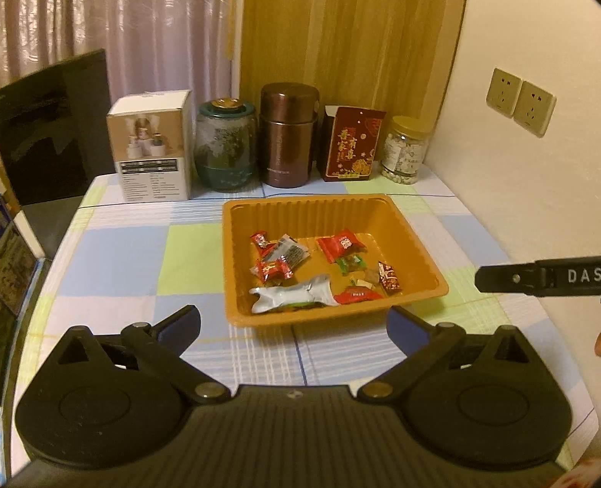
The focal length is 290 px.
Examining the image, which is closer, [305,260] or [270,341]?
[270,341]

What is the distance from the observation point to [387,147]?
60.3cm

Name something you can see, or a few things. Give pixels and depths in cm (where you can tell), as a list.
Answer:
- green glass jar (224,146)
- white box (153,149): 41.3 cm
- checked cloth (122,264): 37.1 cm
- red box (351,146): 54.2 cm
- silver wrapper (290,296): 35.0 cm
- orange plastic tray (416,241): 38.7 cm

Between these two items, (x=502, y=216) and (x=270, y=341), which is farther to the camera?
(x=502, y=216)

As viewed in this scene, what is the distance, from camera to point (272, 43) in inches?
17.58

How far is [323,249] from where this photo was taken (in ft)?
1.428

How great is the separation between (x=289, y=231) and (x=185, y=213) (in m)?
0.189

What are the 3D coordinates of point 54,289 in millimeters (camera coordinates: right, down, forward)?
(-373, 72, 310)

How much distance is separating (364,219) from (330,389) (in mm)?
425

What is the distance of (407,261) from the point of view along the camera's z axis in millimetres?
396

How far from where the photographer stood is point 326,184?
0.588 m

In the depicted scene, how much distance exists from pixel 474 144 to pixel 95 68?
1.014 meters

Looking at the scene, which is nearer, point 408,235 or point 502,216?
point 408,235

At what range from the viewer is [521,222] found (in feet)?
1.457

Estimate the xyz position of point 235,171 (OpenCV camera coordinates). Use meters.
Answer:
(-0.118, -0.131, 0.500)

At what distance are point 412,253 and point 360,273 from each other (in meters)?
0.083

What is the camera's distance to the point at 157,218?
0.453 m

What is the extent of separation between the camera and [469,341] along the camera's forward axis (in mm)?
82
